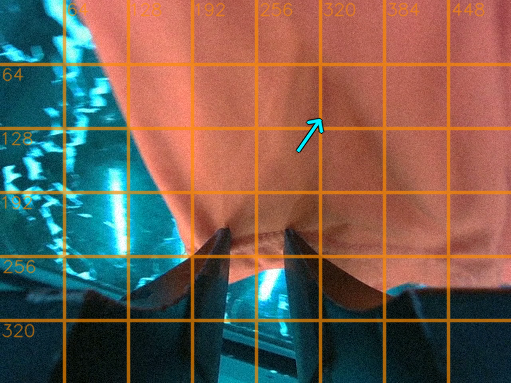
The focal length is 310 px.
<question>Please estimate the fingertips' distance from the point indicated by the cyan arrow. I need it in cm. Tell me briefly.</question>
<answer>About 6.3 cm straight-line.</answer>
